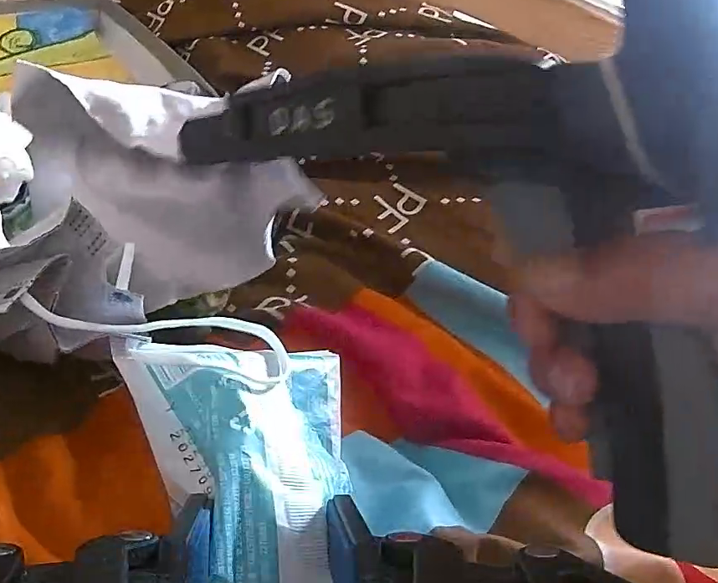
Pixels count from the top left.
For this image, determine the depth of point column 44, row 458.
Options: 198 mm | 389 mm

198 mm

What distance separates point column 129, row 471 from the camera?
Options: 767 mm | 203 mm | 395 mm

203 mm

For point column 4, row 394 and point column 581, row 77, whose distance to the camera is larger?
Options: point column 4, row 394 | point column 581, row 77

point column 4, row 394

Camera-to-point column 599, row 287 range?
Options: 317 mm | 146 mm | 686 mm | 1486 mm

146 mm

